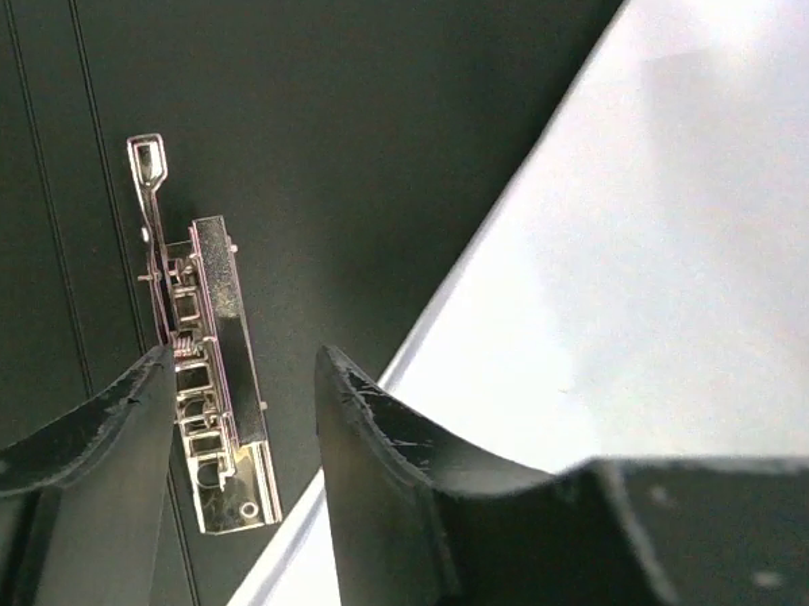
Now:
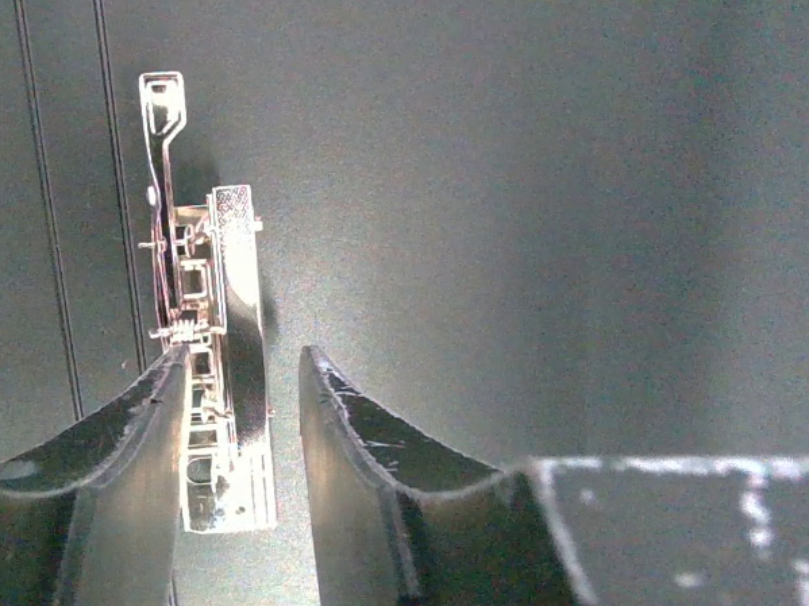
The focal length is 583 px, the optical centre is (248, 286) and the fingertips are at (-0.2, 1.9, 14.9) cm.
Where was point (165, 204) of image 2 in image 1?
[157, 242]
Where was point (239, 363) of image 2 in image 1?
[232, 373]
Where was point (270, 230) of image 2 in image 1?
[247, 254]
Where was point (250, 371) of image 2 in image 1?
[242, 376]
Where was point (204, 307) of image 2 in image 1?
[198, 326]
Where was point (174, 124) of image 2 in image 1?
[159, 176]
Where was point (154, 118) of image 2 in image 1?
[142, 172]
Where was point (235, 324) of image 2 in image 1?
[225, 338]
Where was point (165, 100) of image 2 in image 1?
[149, 157]
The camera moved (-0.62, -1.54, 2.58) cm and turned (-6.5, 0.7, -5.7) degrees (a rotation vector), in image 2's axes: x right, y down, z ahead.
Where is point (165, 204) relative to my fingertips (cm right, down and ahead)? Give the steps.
Match in image 1: (157, 242)
Lens distortion: small
Without the rotation = (157, 242) rotated by (6.5, -0.7, 5.7) degrees = (156, 165)
Disparity in y = 165 - 204 = -39 px
Pixels from centre = 165 - 286 = -121 px
Depth = (focal length * move down - pixels from centre * move ahead) / disparity = (583 * (-1.54) - (-121) * 2.58) / (-39) = (-897.82 - (-312.18)) / (-39) = -585.64 / (-39) = 15.0 cm
Right of the camera = (x - centre x) * depth / focal length = (165 - 248) * 15.0 / 583 = -2.1 cm
Down from the camera = (y - centre y) * depth / focal length = (204 - 286) * 15.0 / 583 = -2.1 cm
Offset = (right, down, depth) - fingertips = (-2.1, -2.1, 15.0) - (-0.2, 1.9, 14.9) = (-1.9, -4.0, 0.1) cm
Between the fingers? no
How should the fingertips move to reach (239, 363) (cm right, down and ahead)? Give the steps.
Match in image 1: (232, 373)
Lens distortion: small
Without the rotation = (232, 373) rotated by (6.5, -0.7, 5.7) degrees = (220, 304)
Disparity in y = 304 - 363 = -59 px
Pixels from centre = 304 - 286 = 18 px
Depth = (focal length * move down - pixels from centre * move ahead) / disparity = (583 * (-1.54) - 18 * 2.58) / (-59) = (-897.82 - 46.44) / (-59) = -944.26 / (-59) = 16.0 cm
Right of the camera = (x - centre x) * depth / focal length = (239 - 248) * 16.0 / 583 = -0.2 cm
Down from the camera = (y - centre y) * depth / focal length = (363 - 286) * 16.0 / 583 = 2.1 cm
Offset = (right, down, depth) - fingertips = (-0.2, 2.1, 16.0) - (-0.2, 1.9, 14.9) = (0.0, 0.2, 1.1) cm
Between the fingers? maybe
